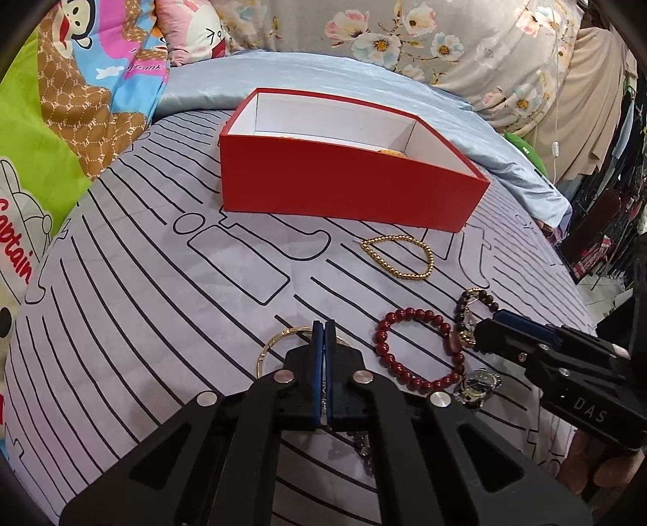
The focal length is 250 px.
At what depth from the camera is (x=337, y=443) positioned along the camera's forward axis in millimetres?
101

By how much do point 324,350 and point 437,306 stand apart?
109 mm

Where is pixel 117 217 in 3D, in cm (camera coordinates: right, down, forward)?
(-17.7, -3.9, 15.6)

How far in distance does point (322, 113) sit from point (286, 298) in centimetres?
25.9

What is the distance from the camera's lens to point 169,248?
0.15 m

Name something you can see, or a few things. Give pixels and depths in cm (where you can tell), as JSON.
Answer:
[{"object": "open red cardboard box", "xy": [348, 190], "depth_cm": 18.2}, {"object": "striped grey sheet", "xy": [162, 308], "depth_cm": 12.5}, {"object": "thin gold metal bangle", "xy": [270, 349]}]

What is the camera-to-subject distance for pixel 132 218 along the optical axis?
15.9 centimetres

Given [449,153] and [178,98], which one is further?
[178,98]

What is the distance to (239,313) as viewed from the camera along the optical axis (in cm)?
13.7

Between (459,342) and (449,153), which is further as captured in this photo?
(449,153)

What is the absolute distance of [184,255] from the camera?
0.15 meters

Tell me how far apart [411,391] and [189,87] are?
1.765 ft

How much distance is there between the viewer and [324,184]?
0.18 meters

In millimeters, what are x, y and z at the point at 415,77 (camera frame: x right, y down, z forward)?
(448, -908, 911)

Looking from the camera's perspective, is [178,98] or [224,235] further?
[178,98]

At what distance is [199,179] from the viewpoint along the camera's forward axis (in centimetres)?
20.6

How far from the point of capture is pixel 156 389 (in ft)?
0.32

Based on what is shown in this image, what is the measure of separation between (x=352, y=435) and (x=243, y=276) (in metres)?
0.11
